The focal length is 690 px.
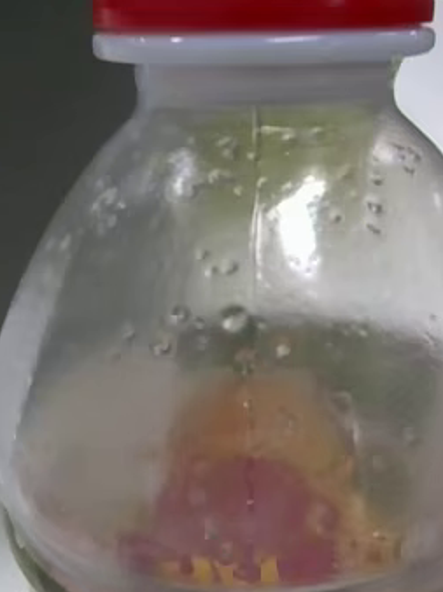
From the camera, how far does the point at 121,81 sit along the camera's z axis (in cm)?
18.5

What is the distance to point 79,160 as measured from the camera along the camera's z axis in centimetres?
19.4

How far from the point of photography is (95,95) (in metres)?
0.183

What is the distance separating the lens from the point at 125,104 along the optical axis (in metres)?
0.191
